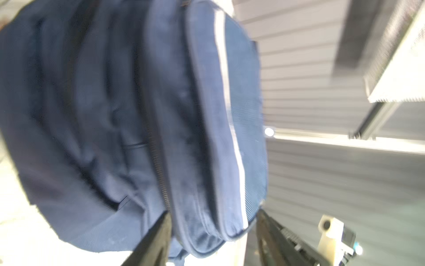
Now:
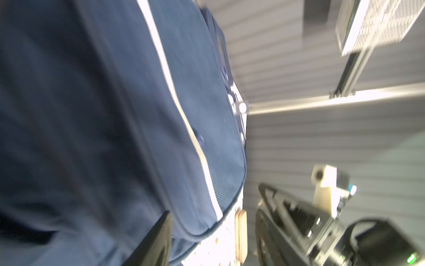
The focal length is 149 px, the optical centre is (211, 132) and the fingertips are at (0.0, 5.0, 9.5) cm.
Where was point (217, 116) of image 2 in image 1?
[252, 136]
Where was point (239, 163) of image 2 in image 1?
[263, 182]
